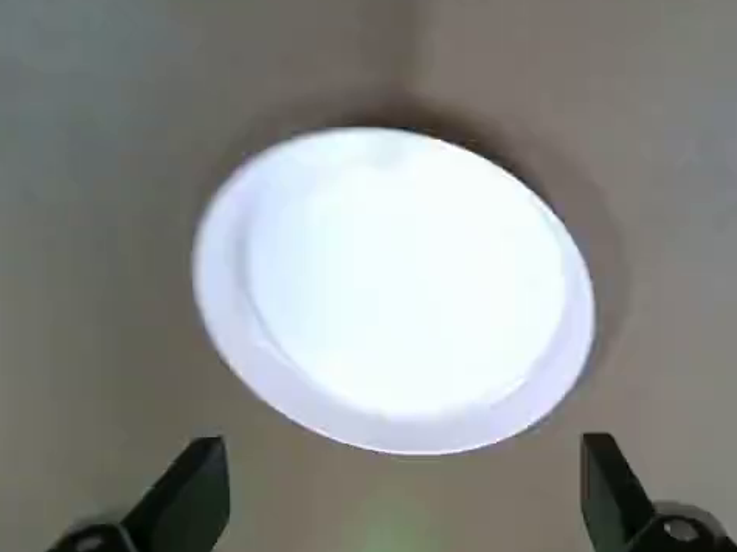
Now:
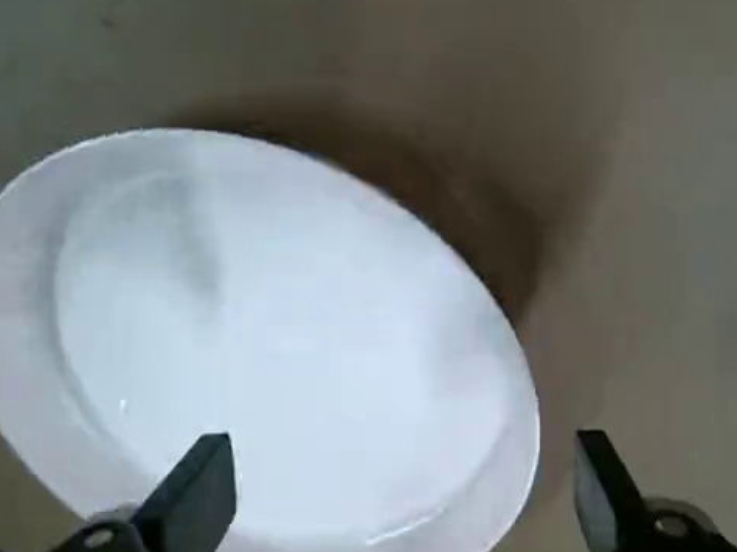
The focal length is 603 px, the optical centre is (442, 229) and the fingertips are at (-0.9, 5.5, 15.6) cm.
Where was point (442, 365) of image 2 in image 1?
[519, 275]
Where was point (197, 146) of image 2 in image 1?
[356, 143]
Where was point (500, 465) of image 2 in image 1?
[562, 343]
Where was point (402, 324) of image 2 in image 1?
[491, 251]
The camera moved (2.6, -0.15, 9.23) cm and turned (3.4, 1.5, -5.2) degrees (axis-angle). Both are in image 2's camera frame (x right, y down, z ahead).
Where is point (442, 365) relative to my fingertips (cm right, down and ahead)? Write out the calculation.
In image 1: (519, 275)
Lens distortion: small
With the camera's turn undone = (519, 275) rotated by (-3.4, -1.5, 5.2) degrees = (497, 317)
Disparity in x = 497 - 442 = 55 px
Pixels from centre = 497 - 442 = 55 px
Depth = (focal length * move right - pixels from centre * move ahead) / disparity = (603 * 2.6 - 55 * 9.23) / 55 = (1567.8 - 507.65) / 55 = 1060.15 / 55 = 19.3 cm
Right of the camera = (x - centre x) * depth / focal length = (442 - 442) * 19.3 / 603 = 0.0 cm
Down from the camera = (y - centre y) * depth / focal length = (365 - 229) * 19.3 / 603 = 4.4 cm
Offset = (right, down, depth) - fingertips = (0.0, 4.4, 19.3) - (-0.9, 5.5, 15.6) = (0.9, -1.1, 3.7) cm
Between the fingers? no
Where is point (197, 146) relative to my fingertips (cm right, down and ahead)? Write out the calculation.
In image 1: (356, 143)
Lens distortion: small
With the camera's turn undone = (356, 143) rotated by (-3.4, -1.5, 5.2) degrees = (347, 171)
Disparity in x = 347 - 197 = 150 px
Pixels from centre = 347 - 442 = -95 px
Depth = (focal length * move right - pixels from centre * move ahead) / disparity = (603 * 2.6 - (-95) * 9.23) / 150 = (1567.8 - (-876.85)) / 150 = 2444.65 / 150 = 16.3 cm
Right of the camera = (x - centre x) * depth / focal length = (197 - 442) * 16.3 / 603 = -6.6 cm
Down from the camera = (y - centre y) * depth / focal length = (146 - 229) * 16.3 / 603 = -2.2 cm
Offset = (right, down, depth) - fingertips = (-6.6, -2.2, 16.3) - (-0.9, 5.5, 15.6) = (-5.7, -7.7, 0.7) cm
Between the fingers? no
